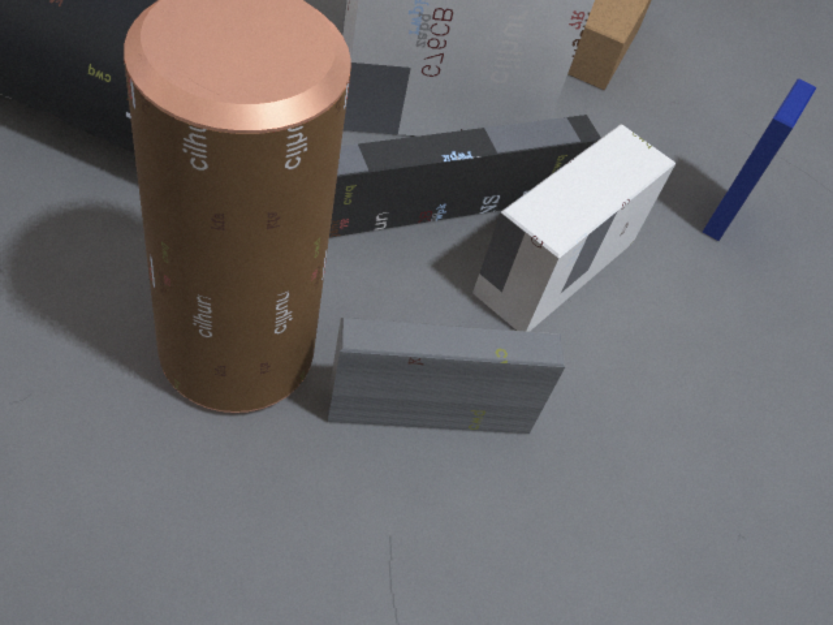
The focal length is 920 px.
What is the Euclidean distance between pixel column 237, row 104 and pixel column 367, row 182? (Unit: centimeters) 13.9cm
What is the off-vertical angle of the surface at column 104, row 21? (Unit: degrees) 59 deg
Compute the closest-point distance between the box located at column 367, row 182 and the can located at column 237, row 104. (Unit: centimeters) 3.2cm
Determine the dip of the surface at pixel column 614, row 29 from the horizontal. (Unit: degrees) 1 deg
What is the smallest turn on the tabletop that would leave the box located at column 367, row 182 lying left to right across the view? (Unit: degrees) 19 deg
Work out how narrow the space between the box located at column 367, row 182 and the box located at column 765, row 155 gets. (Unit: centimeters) 5.5cm
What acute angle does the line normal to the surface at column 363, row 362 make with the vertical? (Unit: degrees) 90 deg
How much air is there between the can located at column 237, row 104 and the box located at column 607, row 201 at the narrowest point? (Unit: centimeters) 6.6cm
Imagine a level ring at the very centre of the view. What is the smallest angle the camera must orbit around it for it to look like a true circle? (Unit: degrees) 37 deg
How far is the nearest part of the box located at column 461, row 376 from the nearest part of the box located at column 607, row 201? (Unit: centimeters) 2.9cm
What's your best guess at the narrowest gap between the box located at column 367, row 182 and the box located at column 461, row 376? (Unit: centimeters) 6.7cm
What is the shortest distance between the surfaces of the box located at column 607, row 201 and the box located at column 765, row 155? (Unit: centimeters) 3.4cm
